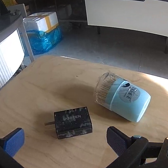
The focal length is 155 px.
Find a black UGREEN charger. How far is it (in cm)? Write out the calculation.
Location: (72, 122)
Endpoints: (55, 126), (90, 119)
Size in pixels = √((90 − 55)² + (126 − 119)²) = 36 px
Physical size ≈ 4.3 cm
Depth = focal length × physical size ÷ size in pixels = 155 × 4.3 ÷ 36 = 18.5 cm
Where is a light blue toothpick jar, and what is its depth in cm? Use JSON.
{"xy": [123, 99], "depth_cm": 16.9}
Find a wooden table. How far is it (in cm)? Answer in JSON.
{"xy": [43, 88], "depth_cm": 26.4}
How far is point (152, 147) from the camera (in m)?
0.078
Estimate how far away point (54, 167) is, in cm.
16.0
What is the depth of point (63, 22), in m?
1.242
